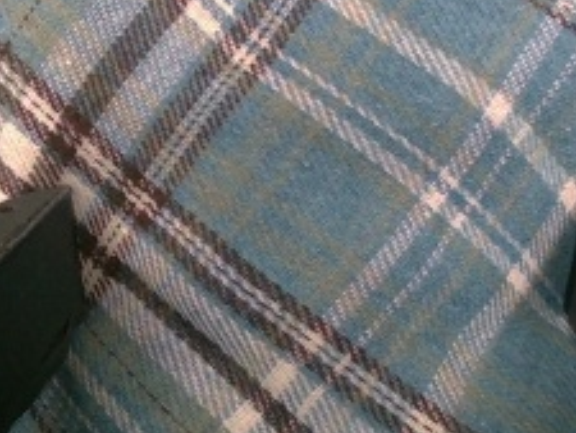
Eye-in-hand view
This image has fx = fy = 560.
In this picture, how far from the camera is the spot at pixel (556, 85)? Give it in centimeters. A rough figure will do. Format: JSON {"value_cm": 11}
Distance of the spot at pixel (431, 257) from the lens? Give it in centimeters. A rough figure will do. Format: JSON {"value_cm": 10}
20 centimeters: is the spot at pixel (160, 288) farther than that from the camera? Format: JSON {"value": false}
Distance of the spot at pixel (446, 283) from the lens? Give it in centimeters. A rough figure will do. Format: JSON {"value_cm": 10}
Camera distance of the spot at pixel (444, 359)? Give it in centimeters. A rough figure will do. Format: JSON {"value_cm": 10}
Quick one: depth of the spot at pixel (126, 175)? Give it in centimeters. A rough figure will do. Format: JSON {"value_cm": 11}
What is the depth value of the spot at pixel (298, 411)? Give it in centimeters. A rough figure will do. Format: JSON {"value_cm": 10}
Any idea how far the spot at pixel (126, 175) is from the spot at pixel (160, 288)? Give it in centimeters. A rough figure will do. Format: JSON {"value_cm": 2}
